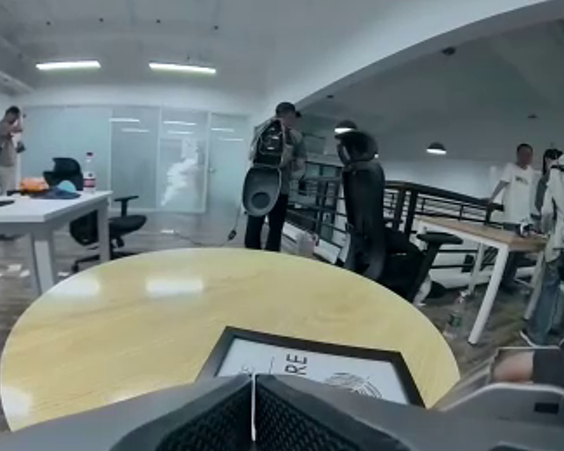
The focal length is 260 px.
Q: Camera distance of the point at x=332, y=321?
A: The point at x=332, y=321 sits about 36 cm away.
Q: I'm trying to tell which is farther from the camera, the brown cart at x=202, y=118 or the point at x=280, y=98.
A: I'd need a view that shows the brown cart, and this one doesn't.
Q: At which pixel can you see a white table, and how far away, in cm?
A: x=16, y=215, 58 cm
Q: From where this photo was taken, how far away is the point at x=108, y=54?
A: 442 cm, roughly.
